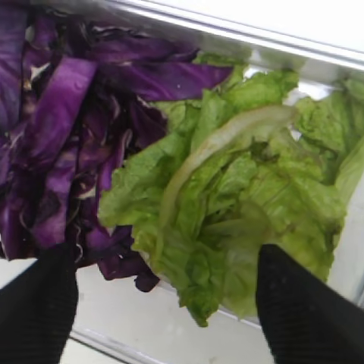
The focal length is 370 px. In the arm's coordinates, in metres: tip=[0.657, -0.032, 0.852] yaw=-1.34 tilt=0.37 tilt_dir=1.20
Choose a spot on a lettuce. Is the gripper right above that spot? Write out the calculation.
Lettuce: at (248, 205)
Where the gripper would land: (194, 233)
Offset right in the picture ≈ 0.021 m
Offset up in the picture ≈ 0.010 m
Picture right, in the arm's axes = (cos(yaw), sin(yaw)) = (cos(-1.34), sin(-1.34)) = (0.229, -0.973)
Picture up, in the arm's axes = (-sin(yaw), cos(yaw)) = (0.973, 0.229)
Move = offset right × picture right + offset up × picture up = 0.021 × (0.229, -0.973) + 0.010 × (0.973, 0.229) = (0.015, -0.018) m
New position = tip + move = (0.657, -0.032) + (0.015, -0.018) = (0.672, -0.050) m
Distance to move = √(0.015² + (-0.018)²) = 0.023 m
Lined up (within 0.02 m)? 0.023 ≥ 0.02, so no
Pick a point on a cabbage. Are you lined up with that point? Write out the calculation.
Cabbage: at (51, 129)
Where the gripper would land: (194, 233)
Offset right in the picture ≈ -0.070 m
Offset up in the picture ≈ 0.041 m
Picture right, in the arm's axes = (cos(yaw), sin(yaw)) = (cos(-1.34), sin(-1.34)) = (0.229, -0.973)
Picture up, in the arm's axes = (-sin(yaw), cos(yaw)) = (0.973, 0.229)
Move = offset right × picture right + offset up × picture up = -0.070 × (0.229, -0.973) + 0.041 × (0.973, 0.229) = (0.024, 0.077) m
New position = tip + move = (0.657, -0.032) + (0.024, 0.077) = (0.681, 0.045) m
Distance to move = √(0.024² + 0.077²) = 0.081 m
Lined up (within 0.02 m)? 0.081 ≥ 0.02, so no
